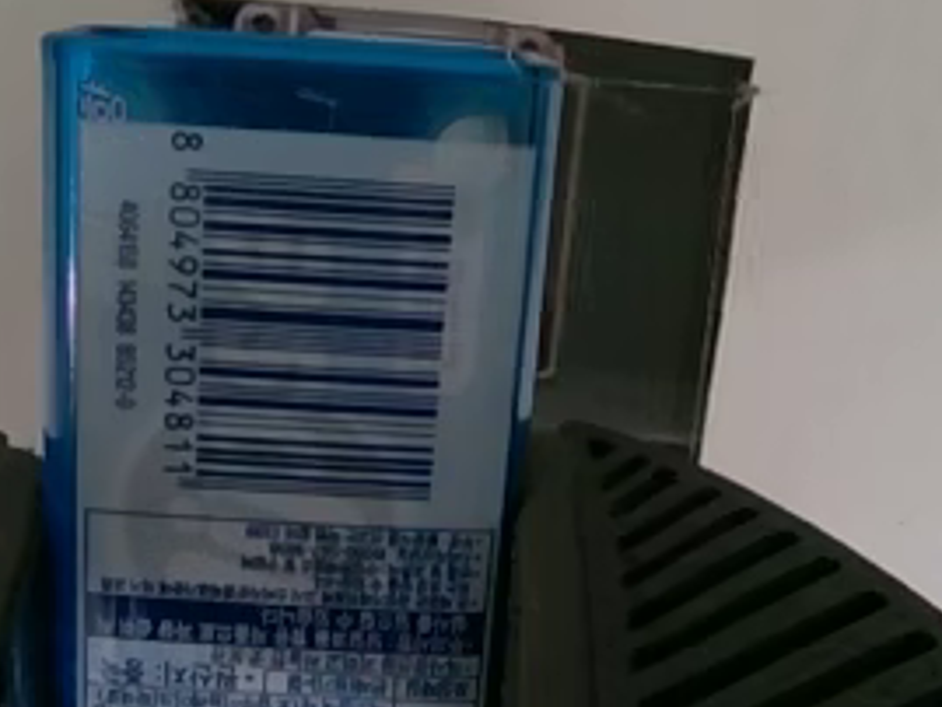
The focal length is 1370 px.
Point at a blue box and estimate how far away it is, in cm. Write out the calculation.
Pixel: (299, 495)
Endpoints: (47, 475), (505, 493)
Apparent span = √((505 - 47)² + (493 - 475)²) = 458 px
Actual span ≈ 3.8 cm
Depth = focal length · actual span / apparent span = 1370 · 3.8 / 458 = 11.4 cm
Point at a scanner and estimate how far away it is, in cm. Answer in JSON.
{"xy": [646, 246], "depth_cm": 16.7}
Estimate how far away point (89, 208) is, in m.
0.107
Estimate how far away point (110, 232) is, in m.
0.108
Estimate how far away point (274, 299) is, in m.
0.109
